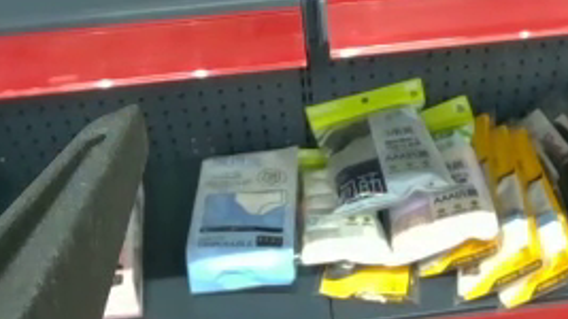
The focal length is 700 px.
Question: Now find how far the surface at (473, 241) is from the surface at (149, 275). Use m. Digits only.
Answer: 0.367

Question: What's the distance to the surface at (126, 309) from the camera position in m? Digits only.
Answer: 0.767

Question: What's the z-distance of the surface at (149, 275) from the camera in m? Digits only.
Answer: 0.820

